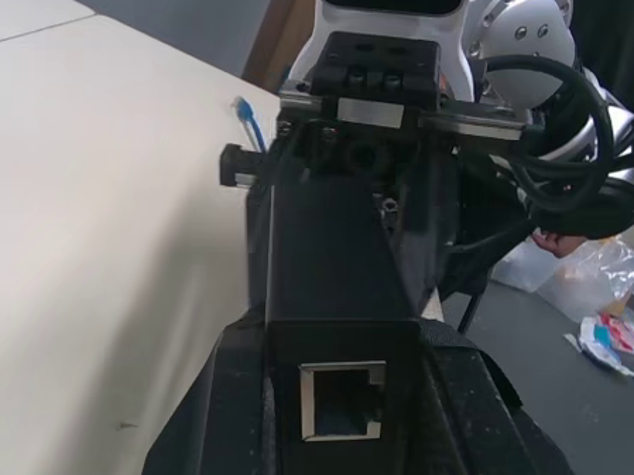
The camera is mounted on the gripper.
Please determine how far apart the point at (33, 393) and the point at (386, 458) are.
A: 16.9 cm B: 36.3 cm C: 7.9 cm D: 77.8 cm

A: 16.9 cm

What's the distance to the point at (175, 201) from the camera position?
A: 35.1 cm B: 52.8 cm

A: 35.1 cm

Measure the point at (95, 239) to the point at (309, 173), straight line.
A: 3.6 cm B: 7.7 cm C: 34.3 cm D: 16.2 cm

D: 16.2 cm

